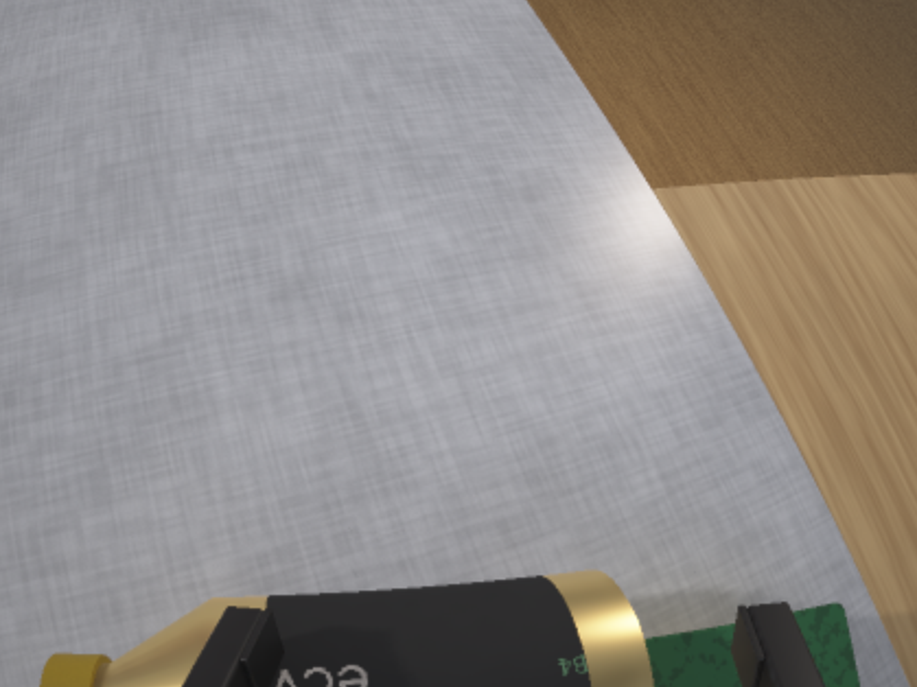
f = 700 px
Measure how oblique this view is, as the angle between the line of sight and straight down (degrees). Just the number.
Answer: 32
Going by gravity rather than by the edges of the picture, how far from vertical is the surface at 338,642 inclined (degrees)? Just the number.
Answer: 60
